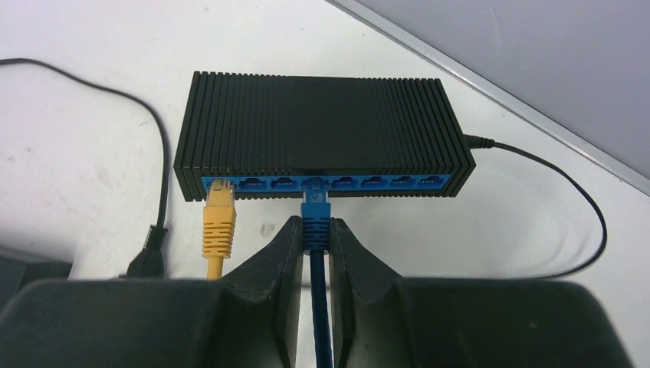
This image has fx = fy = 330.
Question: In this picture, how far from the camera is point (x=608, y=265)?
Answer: Approx. 21.6 cm

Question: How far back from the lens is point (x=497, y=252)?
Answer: Approx. 22.5 cm

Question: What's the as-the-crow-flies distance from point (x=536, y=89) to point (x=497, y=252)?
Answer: Approx. 13.3 cm

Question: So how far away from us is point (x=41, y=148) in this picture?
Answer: Approx. 28.2 cm

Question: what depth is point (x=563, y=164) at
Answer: Approx. 23.5 cm

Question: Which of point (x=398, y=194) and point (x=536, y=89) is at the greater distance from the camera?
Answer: Point (x=536, y=89)

